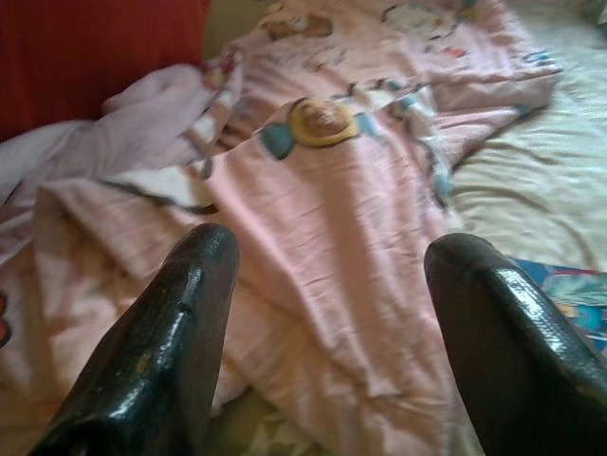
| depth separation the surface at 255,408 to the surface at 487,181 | 19.4 centimetres. |
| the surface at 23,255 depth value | 25.5 centimetres. |
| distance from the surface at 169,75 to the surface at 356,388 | 40.9 centimetres. |
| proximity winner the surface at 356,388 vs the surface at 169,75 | The surface at 356,388. |
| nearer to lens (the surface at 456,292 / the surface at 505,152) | The surface at 456,292. |
